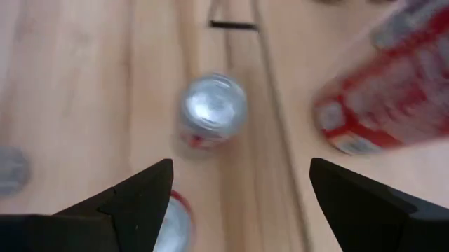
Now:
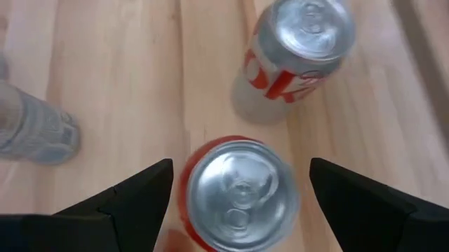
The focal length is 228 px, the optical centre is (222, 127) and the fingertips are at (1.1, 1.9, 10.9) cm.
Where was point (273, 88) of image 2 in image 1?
[193, 143]
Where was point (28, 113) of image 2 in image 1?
out of view
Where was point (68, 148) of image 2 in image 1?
[16, 184]
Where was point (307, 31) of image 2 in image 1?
[213, 107]
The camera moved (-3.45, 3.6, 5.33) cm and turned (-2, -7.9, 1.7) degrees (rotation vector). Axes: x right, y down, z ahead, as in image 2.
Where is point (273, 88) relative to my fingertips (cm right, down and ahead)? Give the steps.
Same point in image 1: (193, 143)
Lens distortion: small
With the camera's turn undone = (193, 143) rotated by (2, 7.9, -1.7) degrees = (225, 135)
Parallax in x = 225 - 273 = -48 px
Pixels from centre = 225 - 222 = 3 px
Depth = (focal length · move right - pixels from centre · move ahead) / parallax = (228 · (-3.45) - 3 · 5.33) / (-48) = (-786.6 - 15.99) / (-48) = -802.59 / (-48) = 16.7 cm
Right of the camera = (x - centre x) · depth / focal length = (273 - 222) · 16.7 / 228 = 3.7 cm
Down from the camera = (y - centre y) · depth / focal length = (88 - 127) · 16.7 / 228 = -2.9 cm
From the fingertips = (right, down, depth) - fingertips = (3.7, -2.9, 16.7) - (1.1, 1.9, 10.9) = (2.6, -4.8, 5.8) cm
Between the fingers? no
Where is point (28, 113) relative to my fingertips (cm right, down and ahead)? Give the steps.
Same point in image 1: out of view, so can't triangulate
Depth ≈ 15.3 cm
Right of the camera ≈ -13.2 cm
Down from the camera ≈ -0.9 cm
From the fingertips = (right, down, depth) - fingertips = (-13.2, -0.9, 15.3) - (1.1, 1.9, 10.9) = (-14.3, -2.8, 4.4) cm
Between the fingers? no
